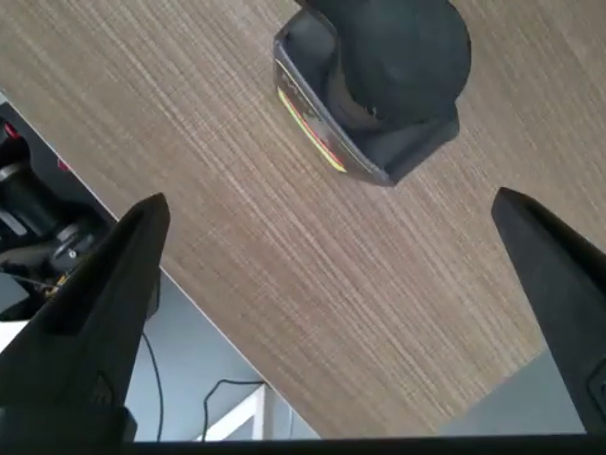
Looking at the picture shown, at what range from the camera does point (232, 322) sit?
23.7 cm

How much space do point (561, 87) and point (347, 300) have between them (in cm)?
17.1

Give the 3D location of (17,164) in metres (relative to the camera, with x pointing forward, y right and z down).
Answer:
(0.778, -0.550, -0.120)

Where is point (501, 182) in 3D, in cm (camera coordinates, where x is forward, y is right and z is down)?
(23.9, 11.4, -2.6)

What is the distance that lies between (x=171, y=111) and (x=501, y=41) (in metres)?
0.185

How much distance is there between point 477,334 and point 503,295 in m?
0.028

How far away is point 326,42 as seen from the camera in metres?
0.120

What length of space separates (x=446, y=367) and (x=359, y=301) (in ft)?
0.227

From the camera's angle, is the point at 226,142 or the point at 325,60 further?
the point at 226,142

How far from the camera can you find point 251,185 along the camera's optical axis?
22.8 centimetres

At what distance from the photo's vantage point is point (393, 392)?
0.826 feet

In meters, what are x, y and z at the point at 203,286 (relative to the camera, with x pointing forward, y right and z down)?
(0.233, -0.056, 0.033)

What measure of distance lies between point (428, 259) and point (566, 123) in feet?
0.363

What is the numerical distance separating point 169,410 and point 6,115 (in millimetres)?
754

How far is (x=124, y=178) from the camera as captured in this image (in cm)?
22.2

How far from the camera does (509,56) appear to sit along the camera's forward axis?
23.0 cm

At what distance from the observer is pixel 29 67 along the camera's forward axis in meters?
0.211

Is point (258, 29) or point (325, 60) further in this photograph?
point (258, 29)

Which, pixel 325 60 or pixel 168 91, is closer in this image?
pixel 325 60

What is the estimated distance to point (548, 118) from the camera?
9.31 inches

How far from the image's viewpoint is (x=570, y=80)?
0.235m
